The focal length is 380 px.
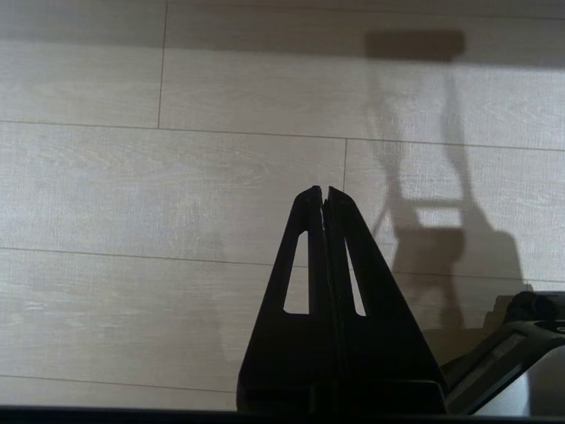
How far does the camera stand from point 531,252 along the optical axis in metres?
0.560

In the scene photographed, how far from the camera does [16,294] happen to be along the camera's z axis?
0.601 meters

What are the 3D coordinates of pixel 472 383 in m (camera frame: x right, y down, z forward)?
(0.183, 0.164, 0.360)

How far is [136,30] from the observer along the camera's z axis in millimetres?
591

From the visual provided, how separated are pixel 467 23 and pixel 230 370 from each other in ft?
2.076

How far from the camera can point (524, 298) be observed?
50.2cm

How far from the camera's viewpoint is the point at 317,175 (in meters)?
0.577

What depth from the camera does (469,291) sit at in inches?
22.22

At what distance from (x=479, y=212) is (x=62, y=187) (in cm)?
63.8

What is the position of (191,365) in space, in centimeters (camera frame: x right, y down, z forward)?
(-13.8, 23.5, 58.4)

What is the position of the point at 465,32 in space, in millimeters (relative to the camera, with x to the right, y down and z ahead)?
(274, -270, 566)

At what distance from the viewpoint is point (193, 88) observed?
23.13 inches

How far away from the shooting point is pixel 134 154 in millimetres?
591

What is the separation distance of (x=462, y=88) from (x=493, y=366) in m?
0.401

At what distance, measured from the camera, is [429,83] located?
0.569 metres

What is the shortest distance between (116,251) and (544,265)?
647 millimetres

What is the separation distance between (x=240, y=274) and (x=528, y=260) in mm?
432

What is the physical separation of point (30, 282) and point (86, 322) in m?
0.109
